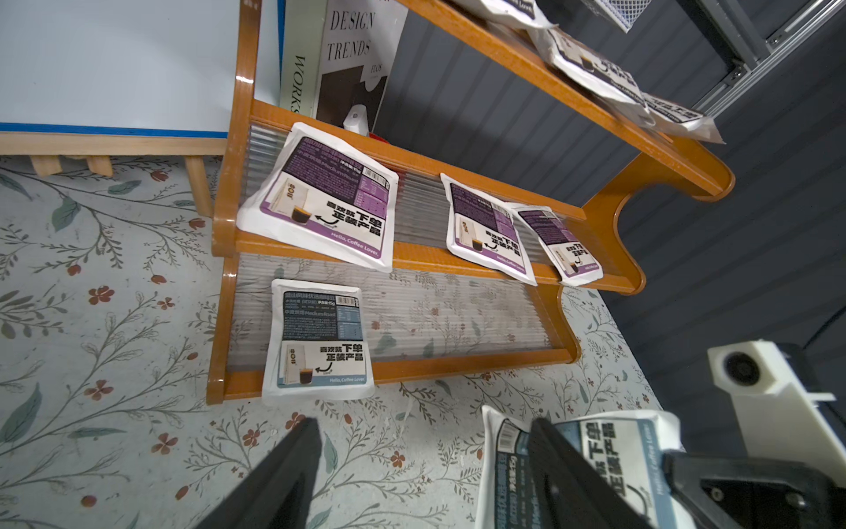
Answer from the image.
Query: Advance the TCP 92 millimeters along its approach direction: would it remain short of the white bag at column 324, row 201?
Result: yes
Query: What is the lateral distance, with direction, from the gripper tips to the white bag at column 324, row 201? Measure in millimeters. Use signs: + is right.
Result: -69
